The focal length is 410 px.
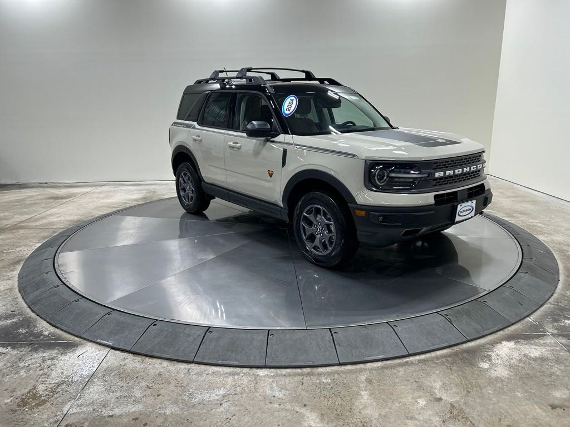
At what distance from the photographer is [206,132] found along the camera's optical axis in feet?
16.9

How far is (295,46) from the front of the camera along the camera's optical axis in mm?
8086

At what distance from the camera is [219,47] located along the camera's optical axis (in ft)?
26.8

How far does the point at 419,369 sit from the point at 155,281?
7.78ft

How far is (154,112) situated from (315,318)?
6777 millimetres

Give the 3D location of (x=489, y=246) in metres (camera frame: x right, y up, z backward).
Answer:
(2.22, -0.36, -4.48)

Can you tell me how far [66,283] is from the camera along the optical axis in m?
3.78

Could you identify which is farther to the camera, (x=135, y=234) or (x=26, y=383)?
(x=135, y=234)

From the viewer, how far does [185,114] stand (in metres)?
5.68

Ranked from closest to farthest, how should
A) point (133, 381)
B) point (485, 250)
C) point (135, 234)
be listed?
point (133, 381)
point (485, 250)
point (135, 234)

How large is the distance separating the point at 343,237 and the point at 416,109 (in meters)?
5.71

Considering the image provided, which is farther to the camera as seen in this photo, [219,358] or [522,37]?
[522,37]

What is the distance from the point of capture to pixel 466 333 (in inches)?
114

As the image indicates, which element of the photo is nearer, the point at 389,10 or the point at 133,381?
the point at 133,381

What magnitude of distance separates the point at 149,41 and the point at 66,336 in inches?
268

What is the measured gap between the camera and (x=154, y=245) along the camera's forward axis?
4715 millimetres

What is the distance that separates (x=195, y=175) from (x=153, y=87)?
3.70m

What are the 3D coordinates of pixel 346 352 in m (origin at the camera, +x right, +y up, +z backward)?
(0.40, -0.91, -2.70)

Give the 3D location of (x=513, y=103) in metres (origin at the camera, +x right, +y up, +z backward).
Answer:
(4.36, 2.10, -7.88)

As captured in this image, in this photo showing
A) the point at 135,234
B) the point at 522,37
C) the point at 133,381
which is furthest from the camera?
the point at 522,37

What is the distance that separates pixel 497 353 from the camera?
2.70 meters

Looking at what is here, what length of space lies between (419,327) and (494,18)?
295 inches

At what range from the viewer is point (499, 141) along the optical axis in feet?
27.7
